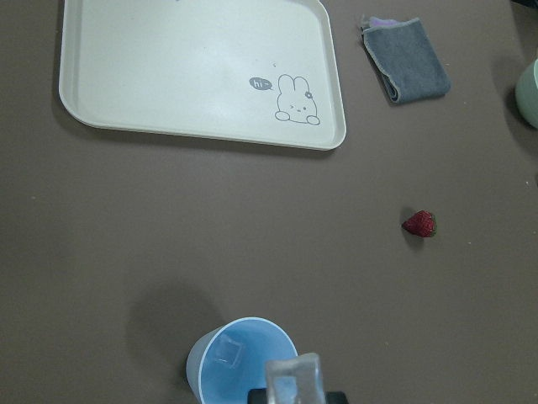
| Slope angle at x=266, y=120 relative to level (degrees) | 1 |
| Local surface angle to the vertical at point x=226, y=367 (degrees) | 83 |
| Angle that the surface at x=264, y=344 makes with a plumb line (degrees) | 9 |
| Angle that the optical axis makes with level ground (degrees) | 60 |
